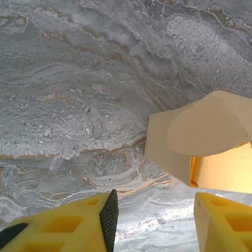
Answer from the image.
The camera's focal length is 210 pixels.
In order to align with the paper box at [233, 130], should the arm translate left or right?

right

